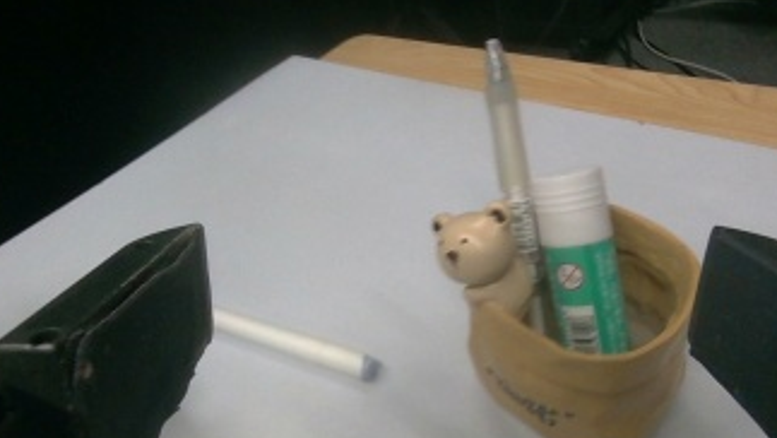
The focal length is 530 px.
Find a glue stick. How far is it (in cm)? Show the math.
Pixel: (568, 196)
Opposite edges: (546, 271), (617, 258)
Span in the image = √((617 − 546)² + (271 − 258)²) = 72 px
Actual span ≈ 2.5 cm
Distance from the camera = focal length × actual span / span in the image = 530 × 2.5 / 72 = 18.4 cm
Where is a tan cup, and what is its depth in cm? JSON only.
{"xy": [592, 400], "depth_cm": 17.0}
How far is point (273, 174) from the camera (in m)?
0.42
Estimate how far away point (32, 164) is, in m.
0.70
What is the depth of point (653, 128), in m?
0.34
